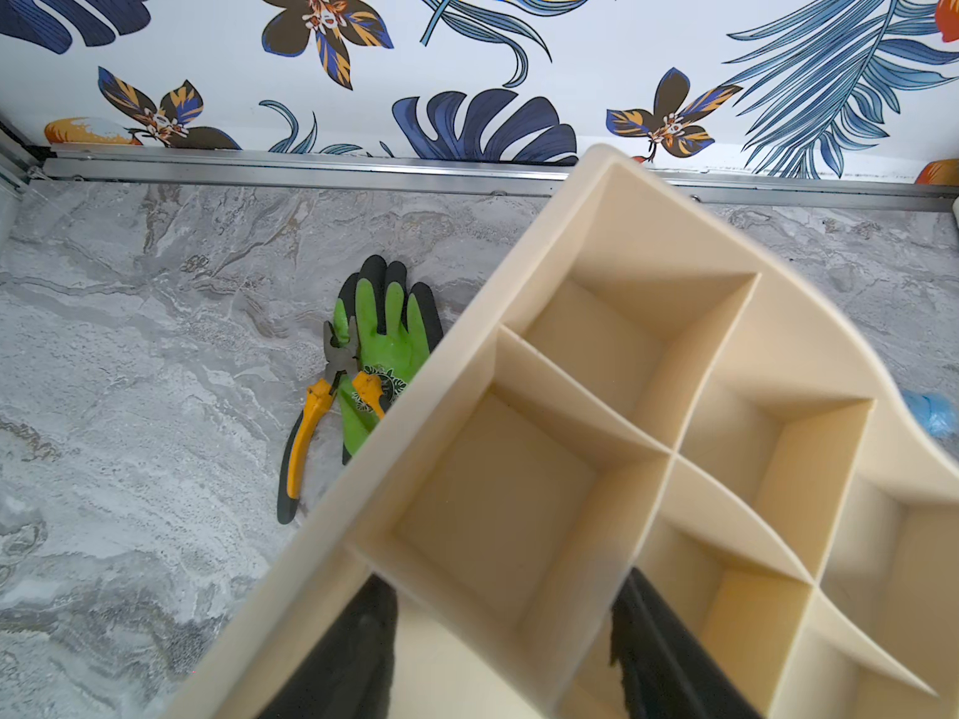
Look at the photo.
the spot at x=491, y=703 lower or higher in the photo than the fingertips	Lower.
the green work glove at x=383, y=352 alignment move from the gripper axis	Left by 4.3 inches, down by 3.0 inches.
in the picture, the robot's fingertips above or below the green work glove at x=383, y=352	Below.
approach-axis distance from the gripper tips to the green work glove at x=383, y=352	10.5 inches.
